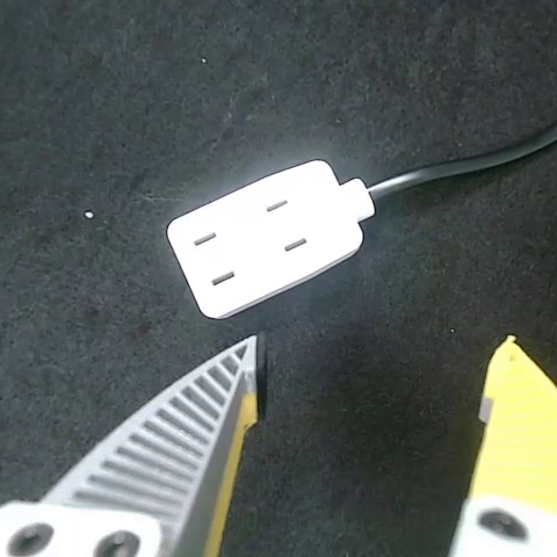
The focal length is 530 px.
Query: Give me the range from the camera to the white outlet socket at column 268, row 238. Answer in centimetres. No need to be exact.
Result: 14
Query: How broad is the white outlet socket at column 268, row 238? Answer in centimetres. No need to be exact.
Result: 3
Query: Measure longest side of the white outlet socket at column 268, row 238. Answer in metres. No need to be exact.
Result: 0.06
